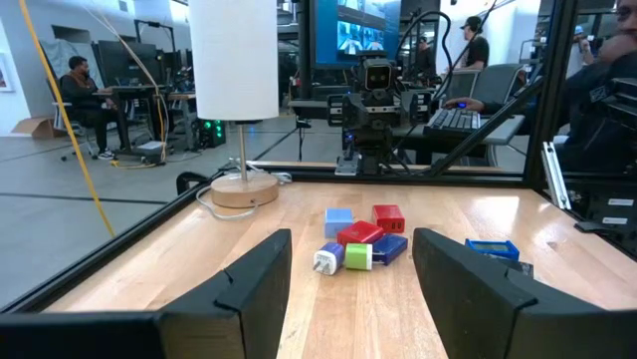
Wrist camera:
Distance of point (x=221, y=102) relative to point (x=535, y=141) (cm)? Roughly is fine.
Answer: 64
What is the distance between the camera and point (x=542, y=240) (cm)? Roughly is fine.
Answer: 49
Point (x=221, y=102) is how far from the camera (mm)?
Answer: 569
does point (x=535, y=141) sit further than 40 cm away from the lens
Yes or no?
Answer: Yes.
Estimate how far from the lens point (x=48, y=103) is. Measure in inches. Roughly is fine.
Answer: 203
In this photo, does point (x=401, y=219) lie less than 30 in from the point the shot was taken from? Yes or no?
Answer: Yes.
